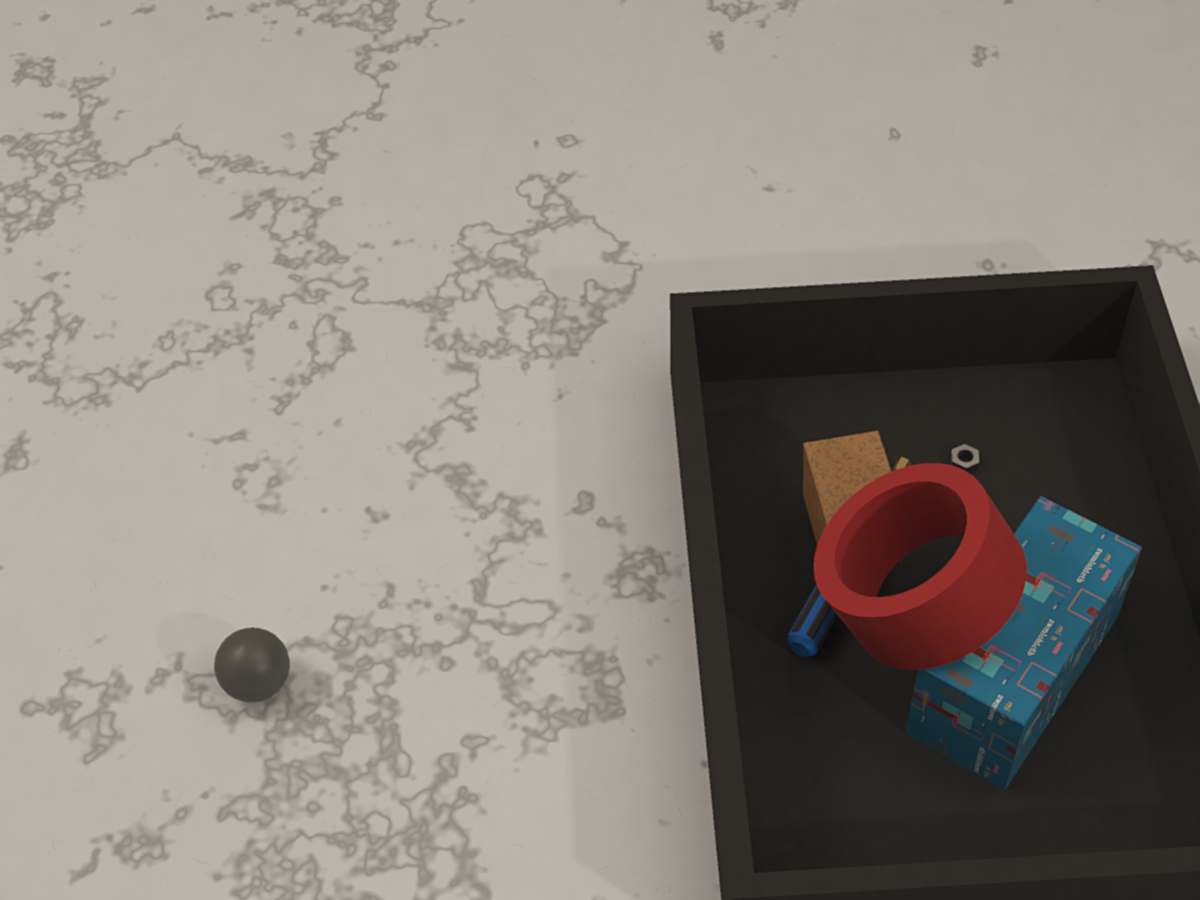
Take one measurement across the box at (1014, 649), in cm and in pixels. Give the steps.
Physical size ≈ 15.2 cm
Opposite edges: (945, 755), (1096, 524)
Size in the image = √((1096 − 945)² + (755 − 524)²) = 276 px
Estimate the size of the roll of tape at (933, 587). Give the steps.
Physical size ≈ 11.0 cm
Opposite edges: (865, 485), (974, 649)
Size in the image = √((974 − 865)² + (649 − 485)²) = 197 px
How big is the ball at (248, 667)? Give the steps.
Physical size ≈ 4.1 cm
Opposite edges: (225, 691), (278, 638)
Size in the image = √((278 − 225)² + (691 − 638)²) = 75 px
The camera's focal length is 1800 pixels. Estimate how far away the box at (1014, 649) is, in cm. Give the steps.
Distance from the camera = focal length × physical size ÷ size in the image = 1800 × 15.2 ÷ 276 = 99.1 cm
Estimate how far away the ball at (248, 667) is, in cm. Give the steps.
Distance from the camera = focal length × physical size ÷ size in the image = 1800 × 4.1 ÷ 75 = 98.4 cm
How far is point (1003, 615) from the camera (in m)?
0.929
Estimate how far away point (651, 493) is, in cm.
111.3
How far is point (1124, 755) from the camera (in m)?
0.988
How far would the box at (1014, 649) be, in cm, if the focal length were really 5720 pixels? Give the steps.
Distance from the camera = focal length × physical size ÷ size in the image = 5720 × 15.2 ÷ 276 = 315.0 cm
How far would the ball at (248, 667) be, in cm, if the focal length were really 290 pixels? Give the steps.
Distance from the camera = focal length × physical size ÷ size in the image = 290 × 4.1 ÷ 75 = 15.9 cm
